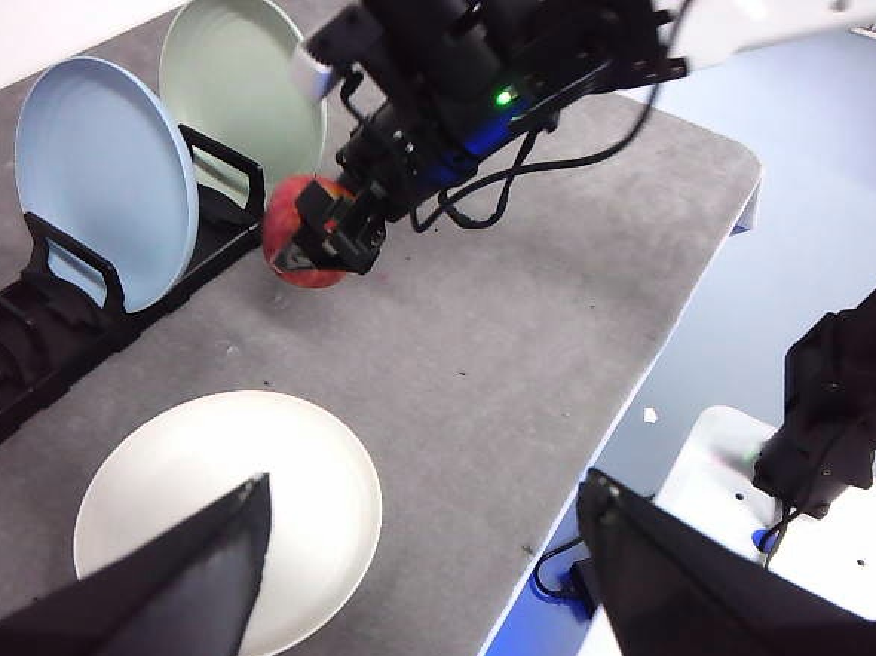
Q1. Would the test x > width / 2 evaluate to true for the apple at <281, 218>?
A1. no

Q2. If the gripper must move toward the apple at <281, 218>, should it shift left or right in this view?
A2. left

